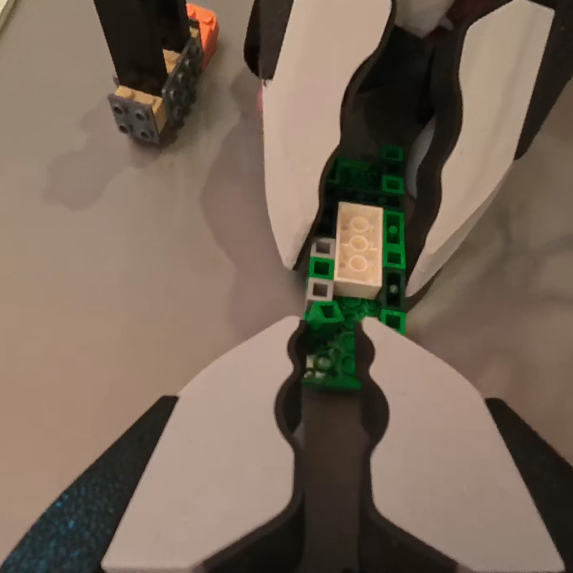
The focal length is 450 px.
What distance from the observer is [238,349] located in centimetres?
11.1

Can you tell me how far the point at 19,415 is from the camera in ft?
0.467

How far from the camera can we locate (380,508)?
0.215 feet

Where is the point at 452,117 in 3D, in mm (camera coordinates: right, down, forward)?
(53, -50, 144)

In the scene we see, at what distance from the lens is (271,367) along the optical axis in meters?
0.104

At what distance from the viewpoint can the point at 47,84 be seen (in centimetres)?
20.9

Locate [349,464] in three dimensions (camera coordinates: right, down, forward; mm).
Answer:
(22, 60, 140)

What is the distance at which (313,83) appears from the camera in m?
0.139

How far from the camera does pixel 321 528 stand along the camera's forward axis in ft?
0.425

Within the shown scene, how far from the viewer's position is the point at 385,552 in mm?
64

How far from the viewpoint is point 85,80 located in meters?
0.212
